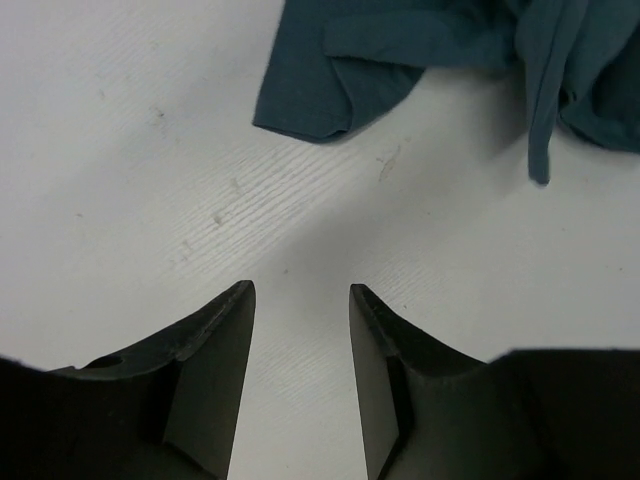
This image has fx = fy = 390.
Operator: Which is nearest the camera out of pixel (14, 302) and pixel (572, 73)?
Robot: pixel (572, 73)
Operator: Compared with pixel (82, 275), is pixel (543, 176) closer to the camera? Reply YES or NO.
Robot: YES
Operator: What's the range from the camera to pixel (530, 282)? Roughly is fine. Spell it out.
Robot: twenty-nine centimetres
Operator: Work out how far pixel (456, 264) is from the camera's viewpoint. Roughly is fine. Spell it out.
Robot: twenty-nine centimetres
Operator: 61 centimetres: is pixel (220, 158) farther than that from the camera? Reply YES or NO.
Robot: NO
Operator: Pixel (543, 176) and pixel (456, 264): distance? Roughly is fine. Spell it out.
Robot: eight centimetres
